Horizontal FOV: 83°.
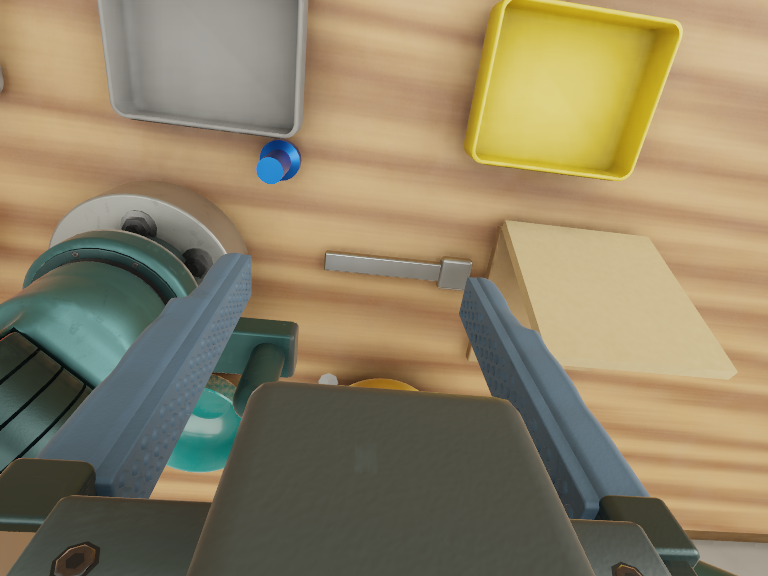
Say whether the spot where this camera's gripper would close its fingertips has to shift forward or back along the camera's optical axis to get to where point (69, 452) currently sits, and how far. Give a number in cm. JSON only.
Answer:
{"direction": "back", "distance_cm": 9.4}

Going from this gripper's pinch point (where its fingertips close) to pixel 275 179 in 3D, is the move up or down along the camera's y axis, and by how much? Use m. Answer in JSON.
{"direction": "up", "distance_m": 0.077}

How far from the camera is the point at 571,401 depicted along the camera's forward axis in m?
0.105

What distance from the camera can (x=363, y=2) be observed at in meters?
0.316

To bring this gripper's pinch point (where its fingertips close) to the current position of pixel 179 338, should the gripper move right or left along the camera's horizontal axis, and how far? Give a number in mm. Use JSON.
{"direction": "left", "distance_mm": 41}

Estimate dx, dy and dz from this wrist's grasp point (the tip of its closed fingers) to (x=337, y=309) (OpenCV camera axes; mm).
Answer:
(-36, 22, 255)

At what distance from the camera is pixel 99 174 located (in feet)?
1.180

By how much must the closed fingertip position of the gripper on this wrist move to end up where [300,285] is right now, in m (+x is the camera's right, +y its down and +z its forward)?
(-0.069, -0.001, 0.242)

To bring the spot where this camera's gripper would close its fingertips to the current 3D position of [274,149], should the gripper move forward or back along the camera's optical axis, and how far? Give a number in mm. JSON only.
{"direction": "forward", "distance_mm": 175}

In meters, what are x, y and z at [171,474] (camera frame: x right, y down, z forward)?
(-0.246, 0.216, 0.508)

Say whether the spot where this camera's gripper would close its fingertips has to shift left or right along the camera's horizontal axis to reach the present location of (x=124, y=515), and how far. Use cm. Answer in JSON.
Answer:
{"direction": "left", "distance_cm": 2.3}

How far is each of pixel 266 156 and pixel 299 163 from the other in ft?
0.141

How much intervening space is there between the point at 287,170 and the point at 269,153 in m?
0.018

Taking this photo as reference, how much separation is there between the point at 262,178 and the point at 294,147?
0.163 ft

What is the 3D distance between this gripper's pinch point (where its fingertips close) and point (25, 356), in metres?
0.166

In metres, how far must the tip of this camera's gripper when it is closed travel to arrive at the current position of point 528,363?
0.073

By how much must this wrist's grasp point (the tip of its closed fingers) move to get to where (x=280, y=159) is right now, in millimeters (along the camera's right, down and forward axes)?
(-66, -93, 150)

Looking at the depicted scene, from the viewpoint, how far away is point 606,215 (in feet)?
1.290

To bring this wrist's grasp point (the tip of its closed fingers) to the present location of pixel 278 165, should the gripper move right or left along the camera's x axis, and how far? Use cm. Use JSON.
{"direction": "left", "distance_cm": 6.6}

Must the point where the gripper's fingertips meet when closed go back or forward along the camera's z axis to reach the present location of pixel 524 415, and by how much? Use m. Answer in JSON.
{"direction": "back", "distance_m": 0.062}
